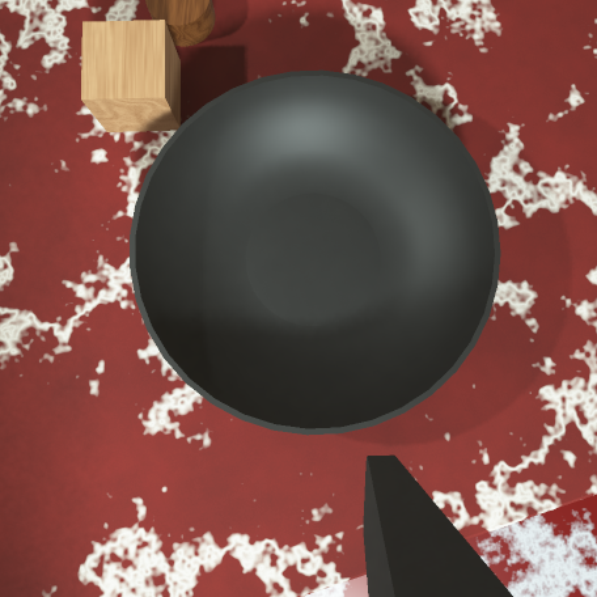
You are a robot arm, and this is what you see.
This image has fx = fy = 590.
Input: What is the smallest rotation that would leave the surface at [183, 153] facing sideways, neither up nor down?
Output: Roughly 30°
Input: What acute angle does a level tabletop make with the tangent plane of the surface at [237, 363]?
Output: Roughly 39°
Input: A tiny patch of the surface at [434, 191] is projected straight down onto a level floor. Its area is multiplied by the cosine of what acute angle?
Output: Roughly 43°
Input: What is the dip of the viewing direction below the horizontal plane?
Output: Roughly 83°
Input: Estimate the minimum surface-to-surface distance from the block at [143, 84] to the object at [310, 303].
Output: Roughly 17mm
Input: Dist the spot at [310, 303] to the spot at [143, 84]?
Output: Roughly 149mm
